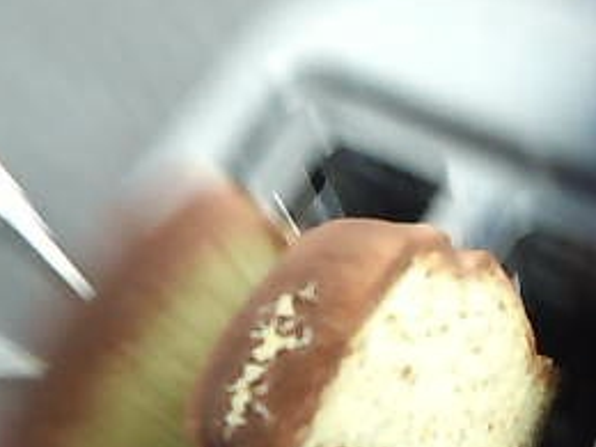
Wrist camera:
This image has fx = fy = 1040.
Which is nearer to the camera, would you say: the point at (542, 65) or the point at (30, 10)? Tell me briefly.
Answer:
The point at (542, 65), it seems.
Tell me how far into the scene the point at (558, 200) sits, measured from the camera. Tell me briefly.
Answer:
Roughly 9.8 inches.
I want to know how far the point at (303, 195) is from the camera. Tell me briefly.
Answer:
I'd estimate 10.6 inches.
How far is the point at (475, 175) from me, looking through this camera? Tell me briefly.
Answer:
I'd estimate 10.2 inches.
